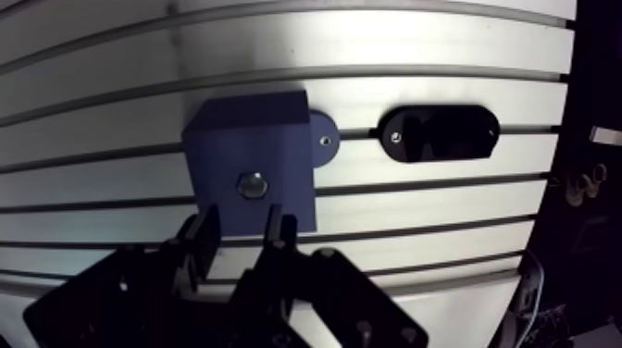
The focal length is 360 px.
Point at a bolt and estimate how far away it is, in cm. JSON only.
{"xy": [251, 182], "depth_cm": 20.8}
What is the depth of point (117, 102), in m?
0.25
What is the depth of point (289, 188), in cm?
21.1
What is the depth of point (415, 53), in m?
0.24
